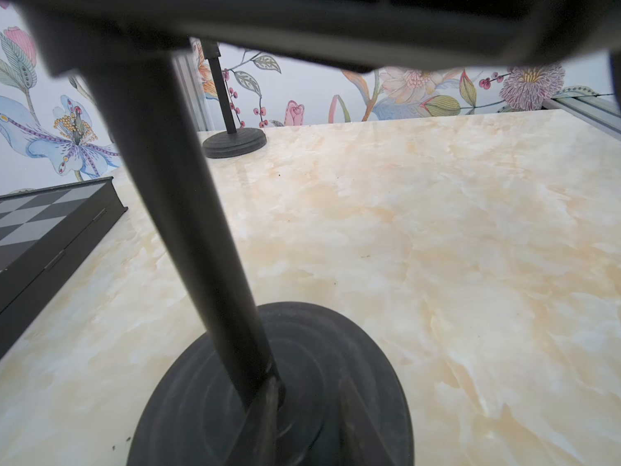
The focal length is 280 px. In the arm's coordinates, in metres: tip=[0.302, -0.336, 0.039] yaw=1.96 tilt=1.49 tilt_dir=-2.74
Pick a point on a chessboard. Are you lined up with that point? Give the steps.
Chessboard: at (0, 251)
Going straight down, the gripper lands at: (311, 407)
Gap right in the image ≈ -0.224 m
Gap up in the image ≈ 0.112 m
Image right, in the arm's axes = (cos(yaw), sin(yaw)) = (cos(1.96), sin(1.96)) = (-0.379, 0.925)
Image up, in the arm's axes = (-sin(yaw), cos(yaw)) = (-0.925, -0.379)
Move = gap right × image right + gap up × image up = -0.224 × (-0.379, 0.925) + 0.112 × (-0.925, -0.379) = (-0.019, -0.250) m
Target = tip + move = (0.302, -0.336) + (-0.019, -0.250) = (0.283, -0.586) m
Length of the move = √((-0.019)² + (-0.250)²) = 0.251 m
Lined up (within 0.02 m)? 0.251 ≥ 0.02, so no
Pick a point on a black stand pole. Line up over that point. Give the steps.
Black stand pole: at (239, 142)
Going straight down, the gripper lands at: (311, 407)
Gap right in the image ≈ -0.117 m
Gap up in the image ≈ 0.413 m
Image right, in the arm's axes = (cos(yaw), sin(yaw)) = (cos(1.96), sin(1.96)) = (-0.379, 0.925)
Image up, in the arm's axes = (-sin(yaw), cos(yaw)) = (-0.925, -0.379)
Move = gap right × image right + gap up × image up = -0.117 × (-0.379, 0.925) + 0.413 × (-0.925, -0.379) = (-0.338, -0.265) m
Target = tip + move = (0.302, -0.336) + (-0.338, -0.265) = (-0.036, -0.601) m
Length of the move = √((-0.338)² + (-0.265)²) = 0.429 m
Already lined up (within 0.02 m)? 0.429 ≥ 0.02, so no
